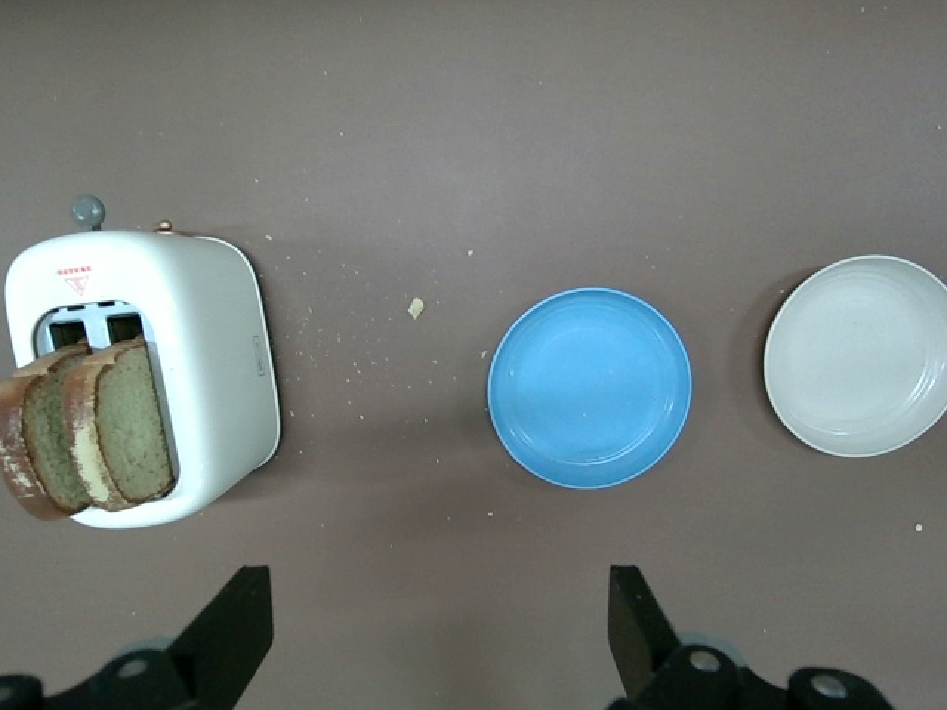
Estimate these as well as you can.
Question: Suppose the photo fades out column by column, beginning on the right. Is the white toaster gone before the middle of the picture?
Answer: no

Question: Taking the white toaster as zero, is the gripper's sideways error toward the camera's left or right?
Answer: right

